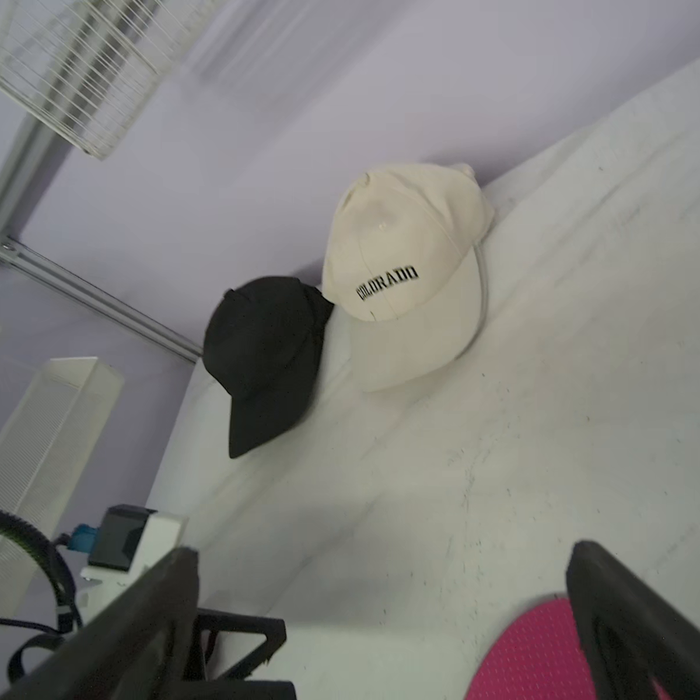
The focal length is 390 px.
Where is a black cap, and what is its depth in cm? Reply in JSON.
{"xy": [263, 339], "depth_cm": 51.1}
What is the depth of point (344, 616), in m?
0.345
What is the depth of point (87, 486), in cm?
68.2
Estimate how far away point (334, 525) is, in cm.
39.9
